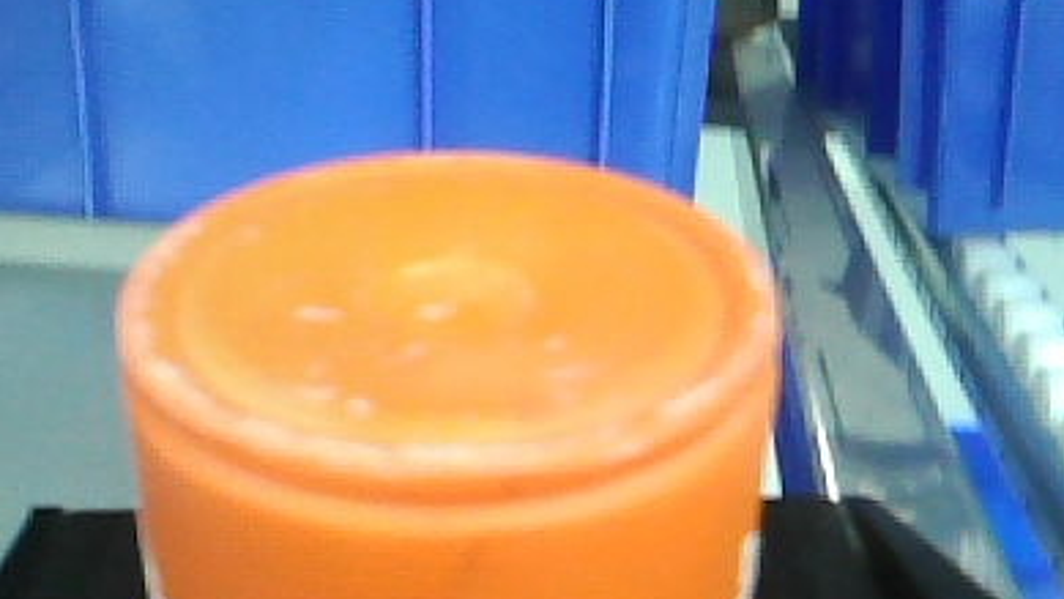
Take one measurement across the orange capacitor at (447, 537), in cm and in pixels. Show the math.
Physical size: about 3.9 cm
Edges: (140, 537), (756, 537)
Size in pixels = 756 - 140 = 616 px
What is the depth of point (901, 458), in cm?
35.2
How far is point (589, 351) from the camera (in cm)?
8.2
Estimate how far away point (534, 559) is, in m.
0.074
